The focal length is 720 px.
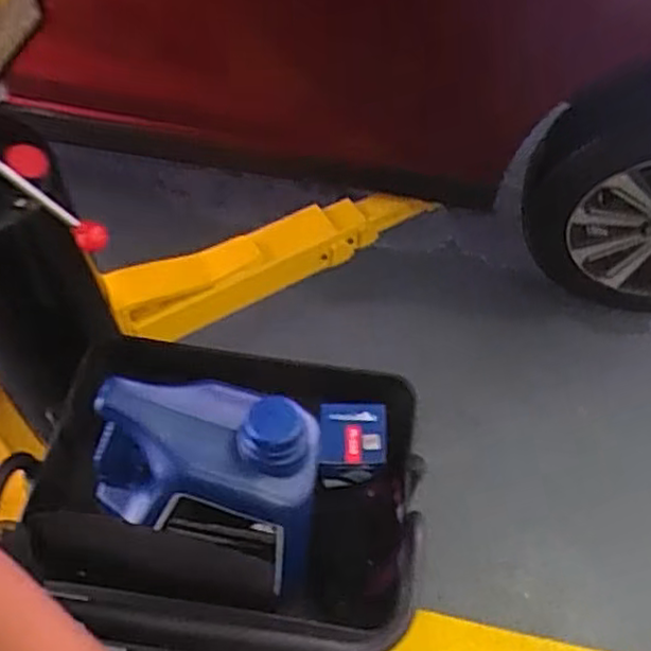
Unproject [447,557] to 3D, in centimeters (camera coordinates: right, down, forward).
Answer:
(34.4, 65.1, 201.2)

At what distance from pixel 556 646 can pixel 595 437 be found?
0.699 meters

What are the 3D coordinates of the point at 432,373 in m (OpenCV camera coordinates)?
(0.292, 0.132, 1.964)

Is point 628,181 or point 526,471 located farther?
point 526,471

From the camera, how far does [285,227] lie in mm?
1423

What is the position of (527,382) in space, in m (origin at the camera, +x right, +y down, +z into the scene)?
(0.541, 0.152, 1.916)

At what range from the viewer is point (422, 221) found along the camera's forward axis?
5.738ft

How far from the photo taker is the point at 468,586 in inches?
79.20

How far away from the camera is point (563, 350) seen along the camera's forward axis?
1.857m

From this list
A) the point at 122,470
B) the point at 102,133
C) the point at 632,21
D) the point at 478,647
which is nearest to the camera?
the point at 122,470

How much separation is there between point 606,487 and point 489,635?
29.95 inches

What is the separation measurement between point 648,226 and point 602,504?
2.890 ft

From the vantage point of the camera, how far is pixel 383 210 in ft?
4.982

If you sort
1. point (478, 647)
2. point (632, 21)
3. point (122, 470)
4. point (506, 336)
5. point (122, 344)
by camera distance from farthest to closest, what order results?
point (506, 336) > point (478, 647) > point (632, 21) > point (122, 344) > point (122, 470)

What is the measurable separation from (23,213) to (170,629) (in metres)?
0.395

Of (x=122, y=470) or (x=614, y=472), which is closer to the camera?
(x=122, y=470)

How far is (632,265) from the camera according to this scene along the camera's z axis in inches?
59.72

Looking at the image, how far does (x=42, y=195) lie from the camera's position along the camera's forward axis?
0.641 meters

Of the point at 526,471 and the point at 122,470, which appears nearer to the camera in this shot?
the point at 122,470

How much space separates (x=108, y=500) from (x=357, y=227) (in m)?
0.902

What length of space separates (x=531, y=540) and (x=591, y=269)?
0.836 m

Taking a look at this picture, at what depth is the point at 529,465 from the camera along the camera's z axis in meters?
1.968

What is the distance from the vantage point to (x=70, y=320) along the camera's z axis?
0.784m
